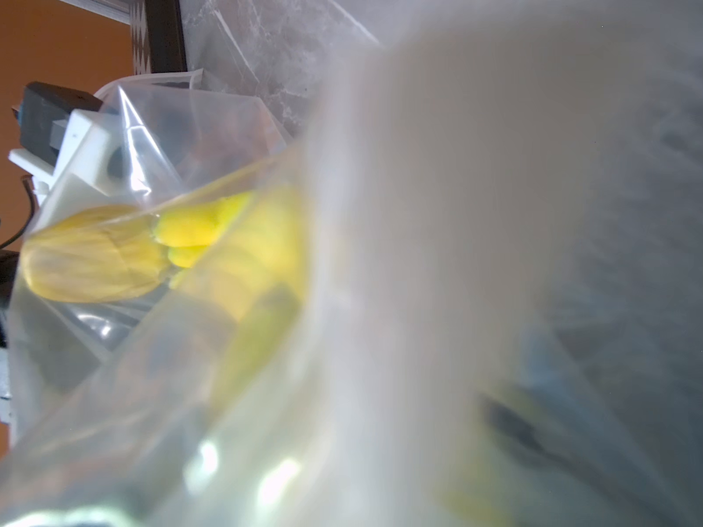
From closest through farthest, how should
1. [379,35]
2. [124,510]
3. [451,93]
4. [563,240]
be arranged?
1. [124,510]
2. [563,240]
3. [451,93]
4. [379,35]

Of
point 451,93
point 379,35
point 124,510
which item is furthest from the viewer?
point 379,35

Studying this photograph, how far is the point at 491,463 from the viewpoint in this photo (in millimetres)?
90

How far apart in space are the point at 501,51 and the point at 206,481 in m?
0.167

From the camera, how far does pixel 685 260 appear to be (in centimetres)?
6.5

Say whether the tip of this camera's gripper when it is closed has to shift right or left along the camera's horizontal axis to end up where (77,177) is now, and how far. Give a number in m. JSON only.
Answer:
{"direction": "left", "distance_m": 0.130}

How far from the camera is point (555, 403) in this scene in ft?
0.277

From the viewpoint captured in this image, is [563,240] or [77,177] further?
[77,177]

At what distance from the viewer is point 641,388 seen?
7.1cm

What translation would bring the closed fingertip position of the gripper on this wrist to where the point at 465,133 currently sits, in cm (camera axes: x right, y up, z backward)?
(4.0, 8.9, -0.2)

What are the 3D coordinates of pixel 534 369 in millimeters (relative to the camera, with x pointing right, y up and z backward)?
(52, -28, -87)

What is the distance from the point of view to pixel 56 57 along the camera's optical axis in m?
0.527

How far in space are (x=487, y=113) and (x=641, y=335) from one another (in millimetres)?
68

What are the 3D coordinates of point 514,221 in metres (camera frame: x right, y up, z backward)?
(0.048, 0.012, -0.089)

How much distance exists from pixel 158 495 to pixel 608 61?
145 millimetres

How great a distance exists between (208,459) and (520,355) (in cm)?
11.6

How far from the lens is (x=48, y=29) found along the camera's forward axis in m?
0.519

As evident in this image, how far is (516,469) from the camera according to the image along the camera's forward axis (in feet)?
0.248

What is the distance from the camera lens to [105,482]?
12.6 centimetres

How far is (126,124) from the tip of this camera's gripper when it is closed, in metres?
0.165

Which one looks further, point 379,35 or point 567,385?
point 379,35

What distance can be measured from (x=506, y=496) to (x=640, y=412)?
40mm

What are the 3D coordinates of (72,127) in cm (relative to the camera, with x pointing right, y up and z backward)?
(-12.6, 5.7, -12.8)

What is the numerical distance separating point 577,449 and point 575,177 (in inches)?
2.63

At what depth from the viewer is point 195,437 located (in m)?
0.087

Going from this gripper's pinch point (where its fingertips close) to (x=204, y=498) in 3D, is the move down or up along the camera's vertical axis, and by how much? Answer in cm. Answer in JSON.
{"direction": "down", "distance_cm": 2.9}
